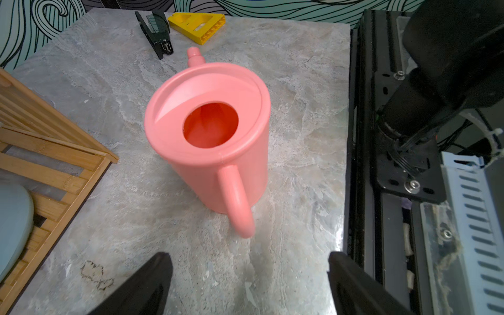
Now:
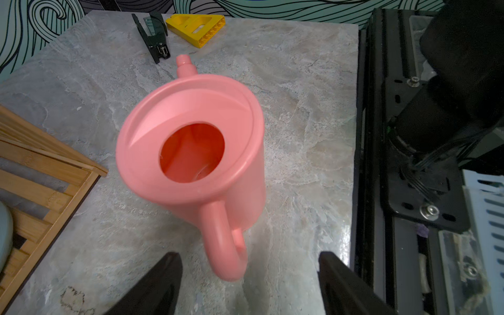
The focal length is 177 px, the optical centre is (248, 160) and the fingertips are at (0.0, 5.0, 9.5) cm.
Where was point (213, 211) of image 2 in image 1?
[230, 174]
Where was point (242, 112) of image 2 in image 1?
[252, 93]
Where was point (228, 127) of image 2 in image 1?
[240, 105]
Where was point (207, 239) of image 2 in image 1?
[225, 198]
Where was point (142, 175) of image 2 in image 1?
[169, 144]
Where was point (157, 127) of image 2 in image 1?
[180, 105]
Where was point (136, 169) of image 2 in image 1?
[164, 139]
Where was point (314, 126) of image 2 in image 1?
[310, 116]
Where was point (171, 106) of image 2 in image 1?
[189, 88]
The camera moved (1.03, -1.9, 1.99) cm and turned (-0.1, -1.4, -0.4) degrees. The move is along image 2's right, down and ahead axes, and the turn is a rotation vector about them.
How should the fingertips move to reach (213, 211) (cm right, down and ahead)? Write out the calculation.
Same point in image 1: (230, 174)
Lens distortion: small
Corrected for the turn = (230, 174) rotated by (0.1, 1.4, 0.4) degrees = (234, 174)
Disparity in y = 174 − 211 = -37 px
Pixels from centre = 174 − 160 = 14 px
Depth = (focal length × move down − pixels from centre × move ahead) / disparity = (177 × (-1.9) − 14 × 1.99) / (-37) = (-336.3 − 27.86) / (-37) = -364.16 / (-37) = 9.8 cm
Right of the camera = (x − centre x) × depth / focal length = (213 − 248) × 9.8 / 177 = -1.9 cm
Down from the camera = (y − centre y) × depth / focal length = (211 − 160) × 9.8 / 177 = 2.8 cm
Offset = (right, down, depth) − fingertips = (-1.9, 2.8, 9.8) − (0.0, 5.0, 9.5) = (-1.9, -2.2, 0.3) cm
Between the fingers? no
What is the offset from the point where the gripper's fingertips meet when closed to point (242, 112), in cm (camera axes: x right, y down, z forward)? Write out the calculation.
Same point in image 1: (252, 93)
Lens distortion: small
Corrected for the turn = (252, 93) rotated by (0.1, 1.4, 0.4) degrees = (257, 93)
Disparity in y = 93 − 112 = -19 px
Pixels from centre = 93 − 160 = -67 px
Depth = (focal length × move down − pixels from centre × move ahead) / disparity = (177 × (-1.9) − (-67) × 1.99) / (-19) = (-336.3 − (-133.33)) / (-19) = -202.97 / (-19) = 10.7 cm
Right of the camera ≈ -0.4 cm
Down from the camera ≈ -2.7 cm
Offset = (right, down, depth) − fingertips = (-0.4, -2.7, 10.7) − (0.0, 5.0, 9.5) = (-0.4, -7.7, 1.2) cm
Between the fingers? no
